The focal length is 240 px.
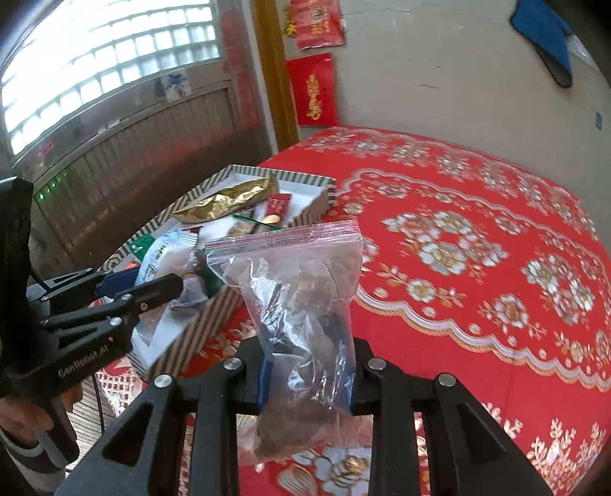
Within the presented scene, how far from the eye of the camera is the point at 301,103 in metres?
0.68

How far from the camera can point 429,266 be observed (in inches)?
9.04

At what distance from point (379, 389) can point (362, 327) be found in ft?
0.43

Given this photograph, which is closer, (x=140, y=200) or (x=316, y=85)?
(x=140, y=200)

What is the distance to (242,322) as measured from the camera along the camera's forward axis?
21.3 cm

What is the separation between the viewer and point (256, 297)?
0.11 meters

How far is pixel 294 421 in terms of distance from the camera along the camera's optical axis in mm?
74

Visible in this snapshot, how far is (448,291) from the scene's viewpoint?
0.20 m

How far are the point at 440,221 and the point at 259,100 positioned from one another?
674 mm

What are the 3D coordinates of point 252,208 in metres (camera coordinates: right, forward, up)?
(-0.072, 0.331, 0.072)

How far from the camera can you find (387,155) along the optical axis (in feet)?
1.46

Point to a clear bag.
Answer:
(298, 290)

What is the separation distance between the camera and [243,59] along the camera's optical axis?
1.683 feet

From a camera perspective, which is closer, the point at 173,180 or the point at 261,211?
the point at 261,211

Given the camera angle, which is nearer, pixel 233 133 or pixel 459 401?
pixel 459 401

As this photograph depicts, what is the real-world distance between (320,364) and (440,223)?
0.28 metres

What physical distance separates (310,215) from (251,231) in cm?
7.4

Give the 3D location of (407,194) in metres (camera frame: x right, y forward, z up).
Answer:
(0.162, 0.332, 0.099)
